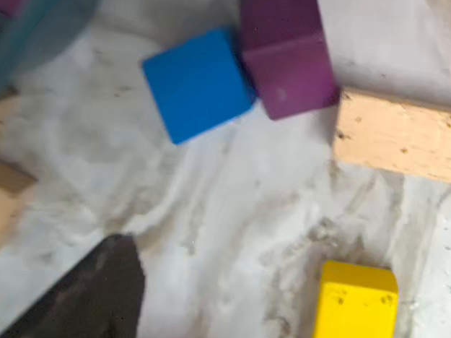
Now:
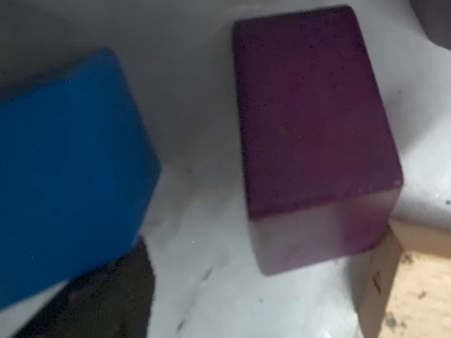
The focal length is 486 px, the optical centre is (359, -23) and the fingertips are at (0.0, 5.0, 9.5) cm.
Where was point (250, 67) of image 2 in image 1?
out of view
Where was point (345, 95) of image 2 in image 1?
[295, 0]
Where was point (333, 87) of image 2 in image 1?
out of view
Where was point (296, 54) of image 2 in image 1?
out of view
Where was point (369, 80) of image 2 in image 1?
out of view
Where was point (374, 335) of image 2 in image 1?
[332, 146]
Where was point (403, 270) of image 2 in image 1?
[344, 104]
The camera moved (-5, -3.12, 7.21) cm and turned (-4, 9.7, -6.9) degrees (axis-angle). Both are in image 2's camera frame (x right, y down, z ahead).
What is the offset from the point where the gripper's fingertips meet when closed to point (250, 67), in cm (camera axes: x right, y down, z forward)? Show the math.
In image 1: out of view, so can't triangulate
Estimated depth ≈ 10.0 cm
Right of the camera ≈ -2.3 cm
Down from the camera ≈ 1.7 cm
From the fingertips = (right, down, depth) - fingertips = (-2.3, 1.7, 10.0) - (0.0, 5.0, 9.5) = (-2.3, -3.3, 0.5) cm
Would closing now pinch that exact spot? no
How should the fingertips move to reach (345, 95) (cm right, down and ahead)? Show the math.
In image 1: (295, 0)
Lens distortion: small
Without the rotation = (295, 0) rotated by (4, -9.7, 6.9) degrees = (208, -47)
Parallax in y = -47 - 95 = -142 px
Pixels from centre = -47 - (-23) = -24 px
Depth = (focal length × move down - pixels from centre × move ahead) / parallax = (486 × (-3.12) - (-24) × 7.21) / (-142) = (-1516.32 - (-173.04)) / (-142) = -1343.28 / (-142) = 9.5 cm
Right of the camera = (x - centre x) × depth / focal length = (345 - 359) × 9.5 / 486 = -0.3 cm
Down from the camera = (y - centre y) × depth / focal length = (95 - (-23)) × 9.5 / 486 = 2.3 cm
From the fingertips = (right, down, depth) - fingertips = (-0.3, 2.3, 9.5) - (0.0, 5.0, 9.5) = (-0.3, -2.7, 0.0) cm
Would closing now pinch that exact spot? no
